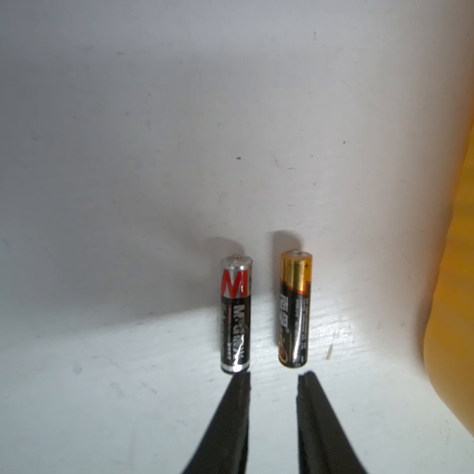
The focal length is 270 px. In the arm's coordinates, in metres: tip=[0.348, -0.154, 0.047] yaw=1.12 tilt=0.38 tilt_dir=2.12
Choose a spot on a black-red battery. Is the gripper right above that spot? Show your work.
Black-red battery: at (235, 314)
Going straight down, the gripper lands at: (261, 333)
Error right in the picture ≈ -0.012 m
Error up in the picture ≈ 0.016 m
Picture right, in the arm's axes = (cos(yaw), sin(yaw)) = (cos(1.12), sin(1.12)) = (0.436, 0.900)
Picture up, in the arm's axes = (-sin(yaw), cos(yaw)) = (-0.900, 0.436)
Move = error right * picture right + error up * picture up = -0.012 * (0.436, 0.900) + 0.016 * (-0.900, 0.436) = (-0.020, -0.004) m
New position = tip + move = (0.348, -0.154) + (-0.020, -0.004) = (0.328, -0.158) m
Length of the move = sqrt((-0.020)^2 + (-0.004)^2) = 0.02040 m
Lined up (within 0.02 m)? 0.02040 >= 0.02, so no
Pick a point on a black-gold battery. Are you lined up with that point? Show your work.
Black-gold battery: at (294, 308)
Going straight down, the gripper lands at: (261, 333)
Error right in the picture ≈ 0.013 m
Error up in the picture ≈ 0.016 m
Picture right, in the arm's axes = (cos(yaw), sin(yaw)) = (cos(1.12), sin(1.12)) = (0.436, 0.900)
Picture up, in the arm's axes = (-sin(yaw), cos(yaw)) = (-0.900, 0.436)
Move = error right * picture right + error up * picture up = 0.013 * (0.436, 0.900) + 0.016 * (-0.900, 0.436) = (-0.009, 0.019) m
New position = tip + move = (0.348, -0.154) + (-0.009, 0.019) = (0.339, -0.135) m
Length of the move = sqrt((-0.009)^2 + 0.019^2) = 0.021 m
Lined up (within 0.02 m)? 0.021 >= 0.02, so no
